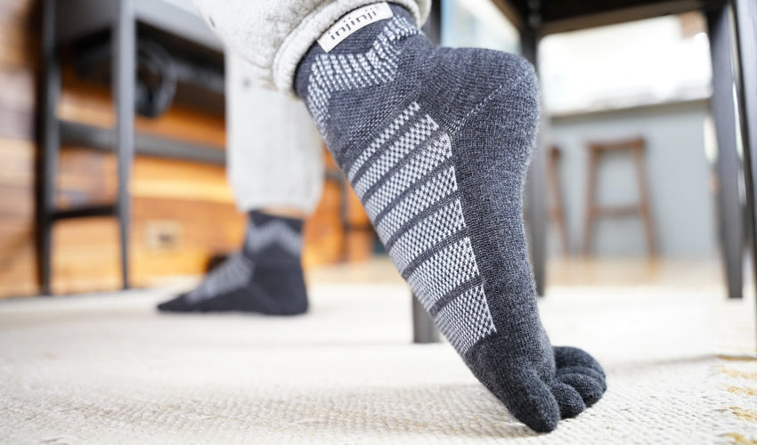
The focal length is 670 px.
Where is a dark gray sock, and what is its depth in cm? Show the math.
Position in the image: (254, 274)
Edges: (159, 310), (300, 246)
Span in the image = √((300 − 159)² + (310 − 246)²) = 155 px
Physical span ≈ 22.0 cm
Depth = focal length × physical span / span in the image = 670 × 22.0 / 155 = 95.1 cm
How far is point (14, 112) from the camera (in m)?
1.389
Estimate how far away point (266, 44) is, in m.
0.536
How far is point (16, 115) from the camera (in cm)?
139.3
